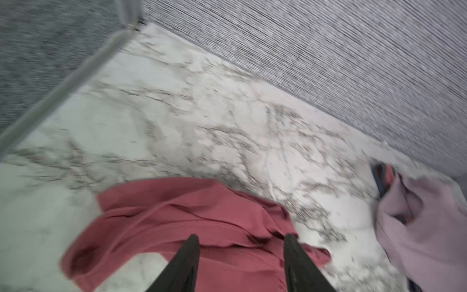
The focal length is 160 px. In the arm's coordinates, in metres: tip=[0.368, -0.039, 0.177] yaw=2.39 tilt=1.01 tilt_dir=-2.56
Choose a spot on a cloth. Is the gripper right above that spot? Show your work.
Cloth: at (154, 211)
Where the gripper would land: (197, 245)
Offset right in the image ≈ -0.061 m
Offset up in the image ≈ 0.035 m
Image right, in the arm's axes = (cos(yaw), sin(yaw)) = (cos(2.39), sin(2.39)) = (-0.731, 0.683)
Image up, in the arm's axes = (-sin(yaw), cos(yaw)) = (-0.683, -0.731)
Move = offset right × image right + offset up × image up = -0.061 × (-0.731, 0.683) + 0.035 × (-0.683, -0.731) = (0.021, -0.067) m
New position = tip + move = (0.368, -0.039) + (0.021, -0.067) = (0.389, -0.106) m
Length of the move = √(0.021² + (-0.067)²) = 0.070 m
Lined up (within 0.02 m)? 0.070 ≥ 0.02, so no
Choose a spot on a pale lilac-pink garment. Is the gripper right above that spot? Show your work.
Pale lilac-pink garment: at (425, 245)
Where the gripper would land: (197, 245)
Offset right in the image ≈ 0.434 m
Offset up in the image ≈ -0.005 m
Image right, in the arm's axes = (cos(yaw), sin(yaw)) = (cos(2.39), sin(2.39)) = (-0.731, 0.683)
Image up, in the arm's axes = (-sin(yaw), cos(yaw)) = (-0.683, -0.731)
Move = offset right × image right + offset up × image up = 0.434 × (-0.731, 0.683) + (-0.005) × (-0.683, -0.731) = (-0.314, 0.300) m
New position = tip + move = (0.368, -0.039) + (-0.314, 0.300) = (0.054, 0.261) m
Length of the move = √((-0.314)² + 0.300²) = 0.434 m
Lined up (within 0.02 m)? 0.434 ≥ 0.02, so no
